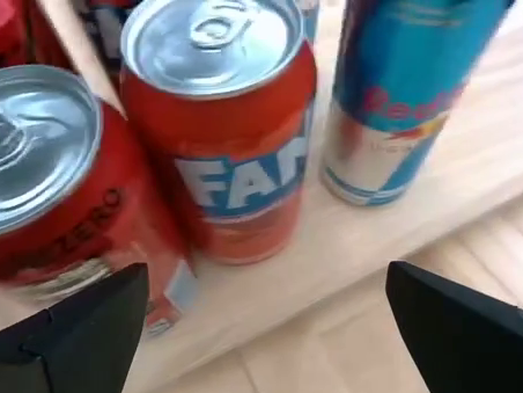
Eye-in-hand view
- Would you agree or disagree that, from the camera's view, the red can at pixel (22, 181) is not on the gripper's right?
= agree
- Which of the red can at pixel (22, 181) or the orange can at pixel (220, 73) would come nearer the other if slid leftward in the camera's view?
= the orange can
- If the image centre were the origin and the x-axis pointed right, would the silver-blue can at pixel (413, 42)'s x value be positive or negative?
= positive
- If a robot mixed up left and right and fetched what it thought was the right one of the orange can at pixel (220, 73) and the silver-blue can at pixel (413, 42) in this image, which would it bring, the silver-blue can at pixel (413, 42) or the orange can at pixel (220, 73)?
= the orange can
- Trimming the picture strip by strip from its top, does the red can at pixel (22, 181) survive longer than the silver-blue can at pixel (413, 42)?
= yes
